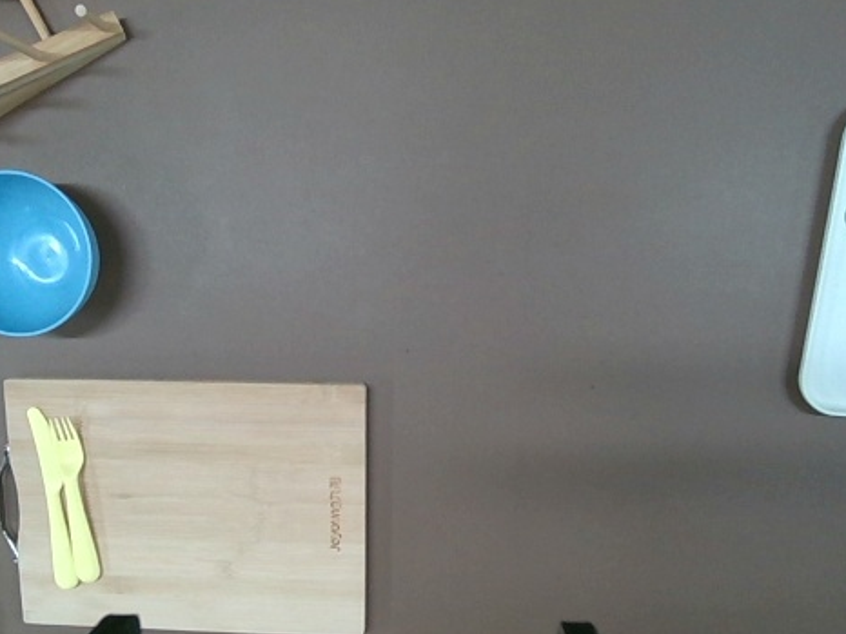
> Am I right that the wooden cutting board at 226,487 is wider than 77 centimetres? Yes or no?
no
> Tell me the distance from the viewpoint to the wooden cutting board at 226,487. [cm] Tell me briefly.
Estimated at 64.1 centimetres.
